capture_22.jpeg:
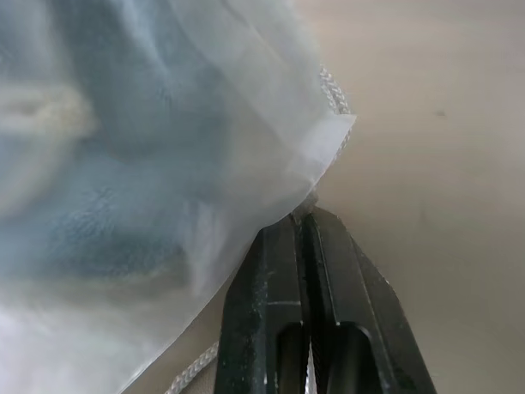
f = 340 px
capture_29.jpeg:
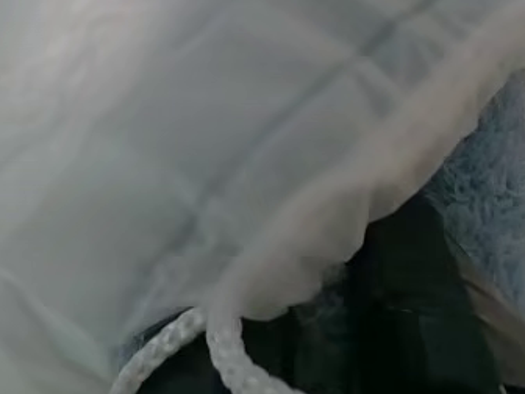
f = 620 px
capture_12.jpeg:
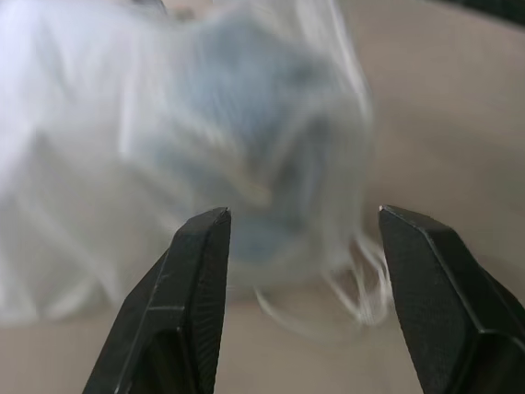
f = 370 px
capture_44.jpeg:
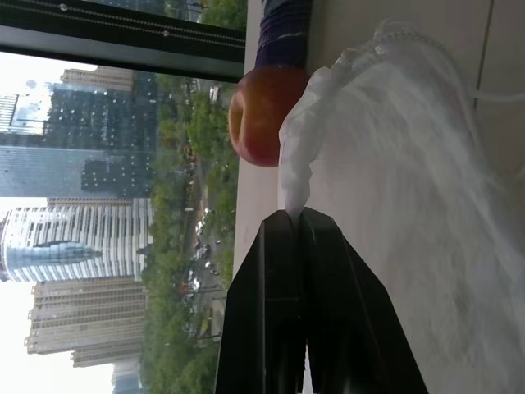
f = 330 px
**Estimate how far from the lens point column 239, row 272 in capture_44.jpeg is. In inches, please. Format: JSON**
{"value_in": 2.7}

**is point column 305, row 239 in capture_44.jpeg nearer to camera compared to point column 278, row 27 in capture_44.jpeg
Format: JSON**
{"value": true}

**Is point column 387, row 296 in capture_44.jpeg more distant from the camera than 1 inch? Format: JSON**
{"value": true}

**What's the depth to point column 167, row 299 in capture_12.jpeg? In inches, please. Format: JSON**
{"value_in": 2.5}

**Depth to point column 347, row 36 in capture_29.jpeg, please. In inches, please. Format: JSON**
{"value_in": 3.0}

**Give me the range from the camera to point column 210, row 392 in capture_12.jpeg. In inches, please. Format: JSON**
{"value_in": 2.8}

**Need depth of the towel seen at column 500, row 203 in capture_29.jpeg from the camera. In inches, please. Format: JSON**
{"value_in": 3.6}

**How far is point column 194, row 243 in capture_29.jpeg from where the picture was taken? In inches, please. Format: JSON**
{"value_in": 2.7}

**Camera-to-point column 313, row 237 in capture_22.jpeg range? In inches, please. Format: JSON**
{"value_in": 2.8}

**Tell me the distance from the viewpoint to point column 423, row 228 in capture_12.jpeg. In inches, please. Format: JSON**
{"value_in": 3.0}

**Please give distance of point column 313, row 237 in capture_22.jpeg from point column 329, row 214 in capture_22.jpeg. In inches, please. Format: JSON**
{"value_in": 0.4}

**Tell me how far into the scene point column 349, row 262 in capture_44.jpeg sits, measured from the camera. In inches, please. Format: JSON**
{"value_in": 2.6}

